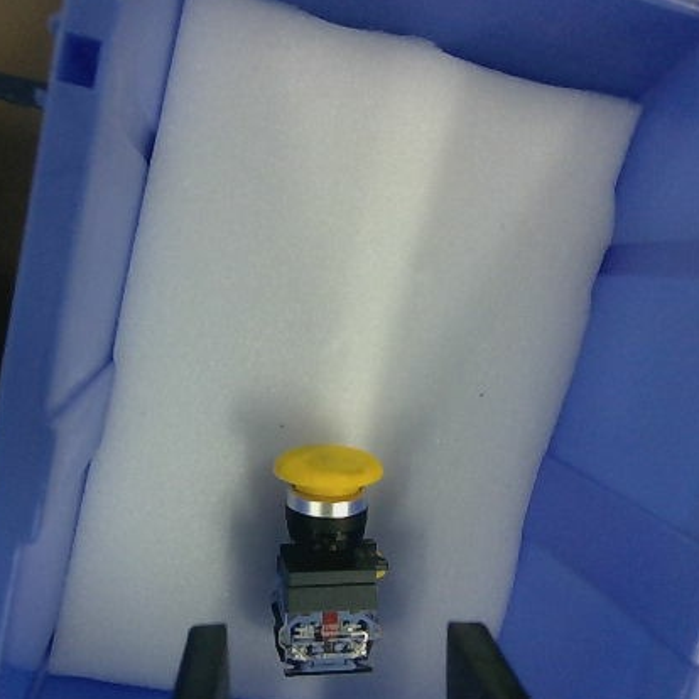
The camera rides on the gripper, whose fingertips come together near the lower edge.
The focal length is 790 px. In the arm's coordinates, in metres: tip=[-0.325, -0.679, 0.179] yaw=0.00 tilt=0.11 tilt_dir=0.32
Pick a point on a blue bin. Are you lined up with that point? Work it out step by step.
Blue bin: pixel (677, 456)
Spot straight below the gripper: (273, 506)
Offset right in the picture ~ 0.118 m
Offset up in the picture ~ 0.027 m
Picture right, in the arm's axes = (cos(yaw), sin(yaw)) = (cos(0.00), sin(0.00)) = (1.000, 0.000)
Picture up, in the arm's axes = (-sin(yaw), cos(yaw)) = (0.000, 1.000)
Move = offset right * picture right + offset up * picture up = 0.118 * (1.000, 0.000) + 0.027 * (0.000, 1.000) = (0.118, 0.027) m
Goal = tip + move = (-0.325, -0.679) + (0.118, 0.027) = (-0.207, -0.652) m
Distance to move = sqrt(0.118**2 + 0.027**2) = 0.121 m
Lined up (within 0.02 m)? 0.121 >= 0.02, so no
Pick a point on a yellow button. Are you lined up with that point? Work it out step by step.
Yellow button: pixel (333, 473)
Spot straight below the gripper: (273, 506)
Offset right in the picture ~ 0.019 m
Offset up in the picture ~ 0.018 m
Picture right, in the arm's axes = (cos(yaw), sin(yaw)) = (cos(0.00), sin(0.00)) = (1.000, 0.000)
Picture up, in the arm's axes = (-sin(yaw), cos(yaw)) = (0.000, 1.000)
Move = offset right * picture right + offset up * picture up = 0.019 * (1.000, 0.000) + 0.018 * (0.000, 1.000) = (0.019, 0.018) m
Goal = tip + move = (-0.325, -0.679) + (0.019, 0.018) = (-0.306, -0.661) m
Distance to move = sqrt(0.019**2 + 0.018**2) = 0.026 m
Lined up (within 0.02 m)? 0.026 >= 0.02, so no
